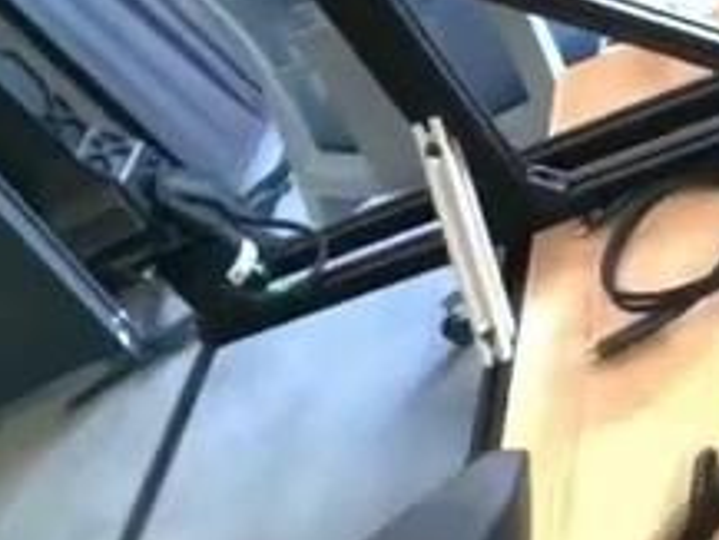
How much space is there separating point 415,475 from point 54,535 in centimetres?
105.8

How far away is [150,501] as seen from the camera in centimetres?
249.1

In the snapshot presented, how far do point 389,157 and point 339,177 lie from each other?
6.73 inches

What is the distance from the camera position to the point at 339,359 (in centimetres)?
240.6

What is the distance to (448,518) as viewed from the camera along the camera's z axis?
87 mm

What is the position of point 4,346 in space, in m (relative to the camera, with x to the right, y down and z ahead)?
(-0.899, 0.205, 3.130)

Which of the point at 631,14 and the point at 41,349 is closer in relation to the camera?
the point at 631,14

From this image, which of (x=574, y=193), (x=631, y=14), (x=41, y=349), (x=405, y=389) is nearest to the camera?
(x=631, y=14)

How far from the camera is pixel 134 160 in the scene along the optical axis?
2.637 ft

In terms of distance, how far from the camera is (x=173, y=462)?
2.55 meters

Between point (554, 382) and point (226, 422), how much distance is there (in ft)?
6.47

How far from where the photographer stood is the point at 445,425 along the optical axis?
201.0cm

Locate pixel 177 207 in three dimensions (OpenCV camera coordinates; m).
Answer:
(-0.121, -0.044, 0.811)

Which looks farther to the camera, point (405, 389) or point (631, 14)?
point (405, 389)

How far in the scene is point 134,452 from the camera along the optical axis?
2.69m

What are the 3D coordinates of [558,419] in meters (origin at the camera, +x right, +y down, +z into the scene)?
(0.110, 0.082, 0.585)

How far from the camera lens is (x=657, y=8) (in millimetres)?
591

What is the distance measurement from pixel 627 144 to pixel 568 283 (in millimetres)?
114

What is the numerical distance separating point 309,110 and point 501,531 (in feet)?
5.53

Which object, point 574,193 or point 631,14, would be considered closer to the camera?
point 631,14

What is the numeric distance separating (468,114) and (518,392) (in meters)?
0.17

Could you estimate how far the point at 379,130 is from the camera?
5.159 ft

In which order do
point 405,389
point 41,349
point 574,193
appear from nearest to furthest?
point 574,193, point 405,389, point 41,349
